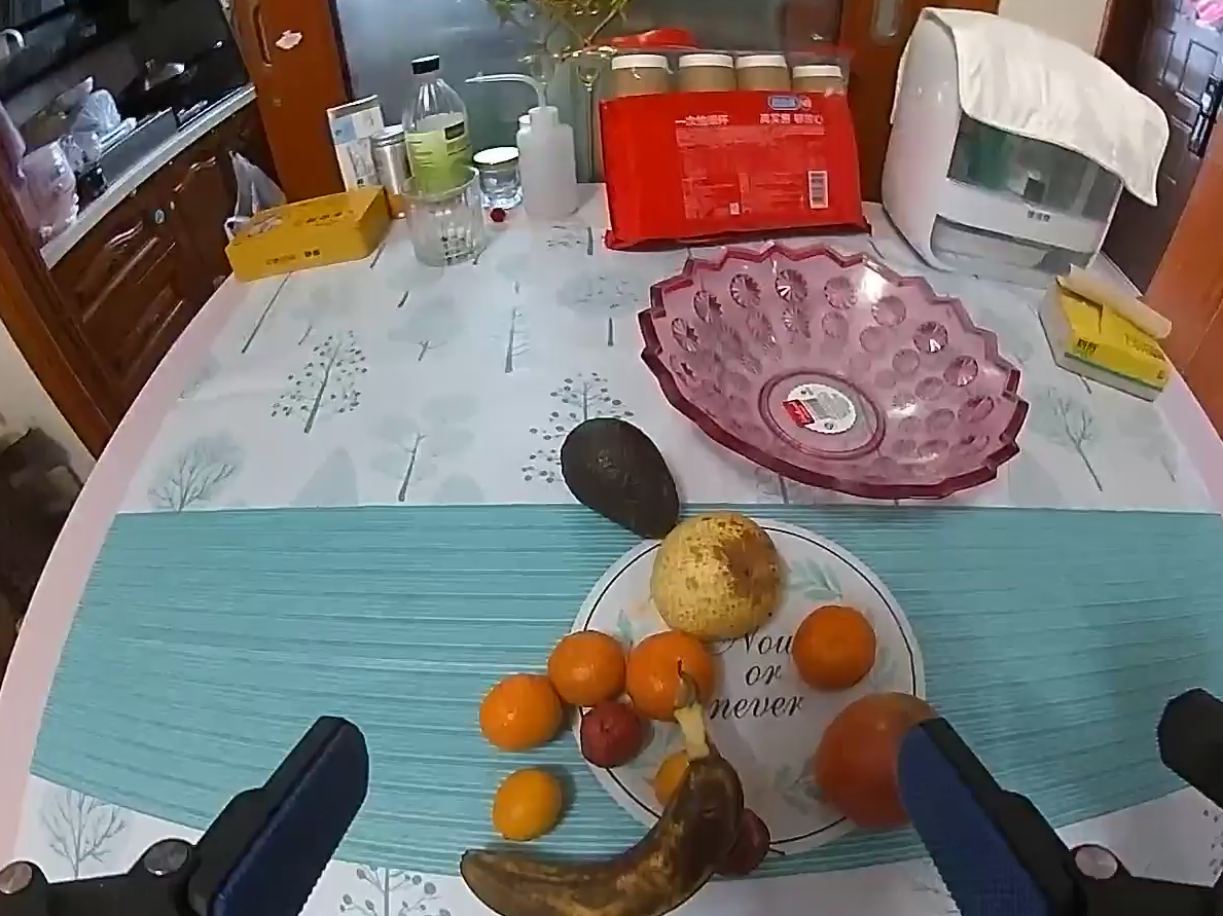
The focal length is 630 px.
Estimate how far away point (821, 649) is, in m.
0.31
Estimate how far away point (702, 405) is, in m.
0.39
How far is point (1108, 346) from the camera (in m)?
0.46
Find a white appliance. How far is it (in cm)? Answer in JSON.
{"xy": [991, 184], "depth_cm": 49.0}
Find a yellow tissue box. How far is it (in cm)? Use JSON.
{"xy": [339, 225], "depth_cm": 57.5}
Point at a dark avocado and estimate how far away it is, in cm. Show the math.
Pixel: (614, 467)
Opposite edges: (565, 439), (678, 507)
Size in pixels = √((678 - 565)² + (507 - 439)²) = 132 px
Actual size ≈ 7.9 cm
Distance = focal length × actual size / size in pixels = 630 × 7.9 / 132 = 37.7 cm
